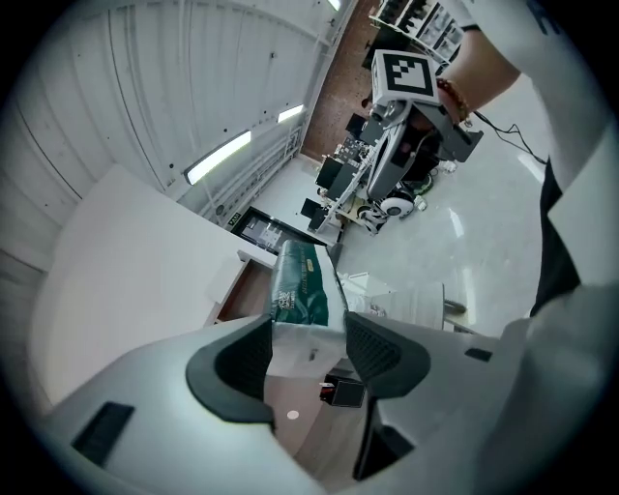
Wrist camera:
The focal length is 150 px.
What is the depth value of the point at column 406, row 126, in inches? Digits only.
5
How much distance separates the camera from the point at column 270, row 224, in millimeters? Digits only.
3783
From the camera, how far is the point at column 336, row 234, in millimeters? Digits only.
4049
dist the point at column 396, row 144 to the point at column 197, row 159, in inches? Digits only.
97
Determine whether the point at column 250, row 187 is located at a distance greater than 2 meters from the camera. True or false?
True.
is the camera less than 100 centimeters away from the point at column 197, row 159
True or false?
False.
